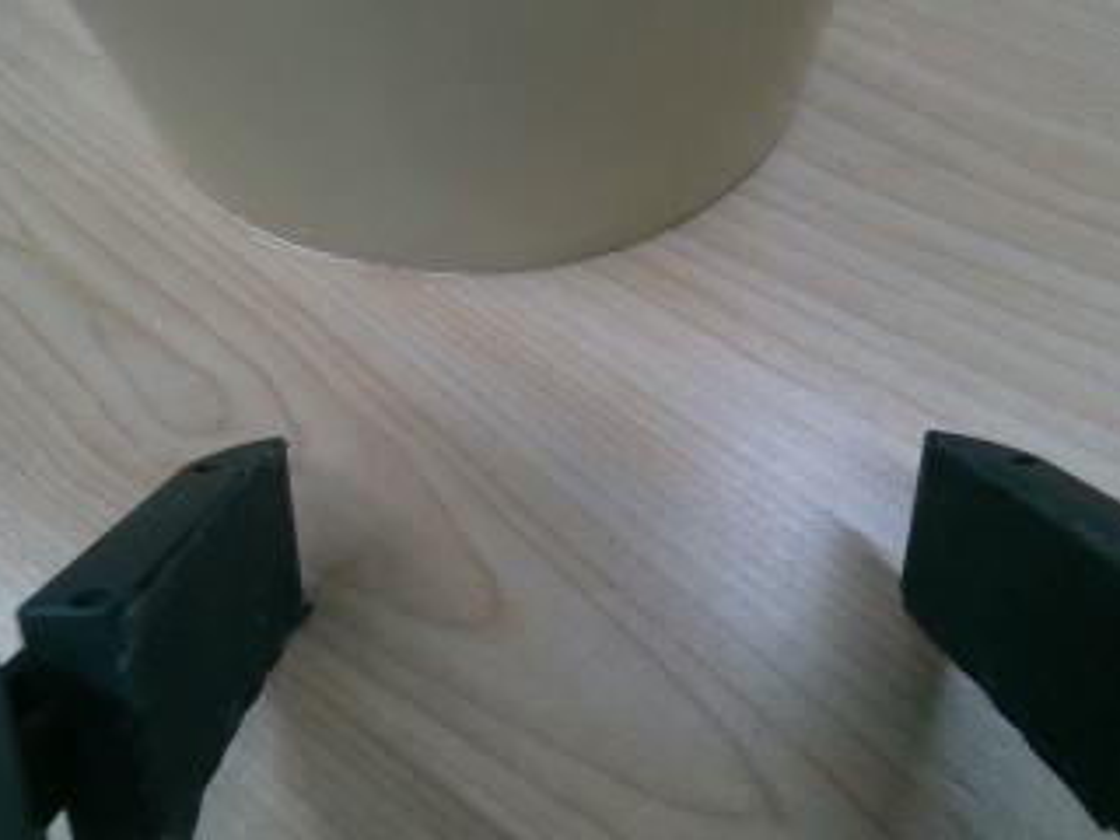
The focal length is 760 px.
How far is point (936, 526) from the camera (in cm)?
8.2
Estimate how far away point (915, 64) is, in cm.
15.3
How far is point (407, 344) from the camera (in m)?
0.120
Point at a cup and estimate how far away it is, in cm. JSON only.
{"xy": [439, 134], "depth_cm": 10.1}
